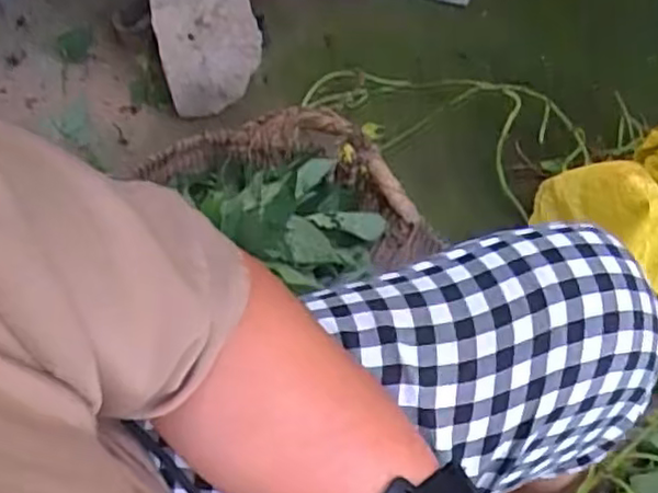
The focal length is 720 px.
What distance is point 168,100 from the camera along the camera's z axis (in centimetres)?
132.1

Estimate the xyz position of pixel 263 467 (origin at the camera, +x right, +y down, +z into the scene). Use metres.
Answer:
(-0.031, 0.104, 0.338)

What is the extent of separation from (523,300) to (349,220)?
556 millimetres

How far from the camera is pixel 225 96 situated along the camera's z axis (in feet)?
4.296

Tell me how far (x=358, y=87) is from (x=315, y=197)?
385mm

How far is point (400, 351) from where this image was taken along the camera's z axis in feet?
1.296

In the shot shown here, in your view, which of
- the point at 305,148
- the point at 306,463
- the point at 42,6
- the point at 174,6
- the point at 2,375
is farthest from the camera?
the point at 42,6

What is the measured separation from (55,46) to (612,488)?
1.364 m

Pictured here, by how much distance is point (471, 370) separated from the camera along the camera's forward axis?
388mm

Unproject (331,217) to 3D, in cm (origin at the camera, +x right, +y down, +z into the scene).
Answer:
(0.4, -3.8, 94.9)

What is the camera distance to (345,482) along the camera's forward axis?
1.097ft

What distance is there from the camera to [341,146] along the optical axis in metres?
0.997

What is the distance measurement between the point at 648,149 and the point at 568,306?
0.678 metres

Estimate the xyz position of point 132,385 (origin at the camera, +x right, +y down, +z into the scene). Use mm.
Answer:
(-80, 56, 294)

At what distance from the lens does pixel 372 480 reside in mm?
335

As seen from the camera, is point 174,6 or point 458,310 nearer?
point 458,310

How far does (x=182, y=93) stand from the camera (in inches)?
51.25

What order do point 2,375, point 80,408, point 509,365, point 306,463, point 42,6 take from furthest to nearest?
point 42,6, point 509,365, point 306,463, point 80,408, point 2,375

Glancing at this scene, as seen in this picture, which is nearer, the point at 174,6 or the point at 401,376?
the point at 401,376

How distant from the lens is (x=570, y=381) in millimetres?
386

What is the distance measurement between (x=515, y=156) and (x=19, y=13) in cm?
111.1

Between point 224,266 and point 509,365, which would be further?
point 509,365
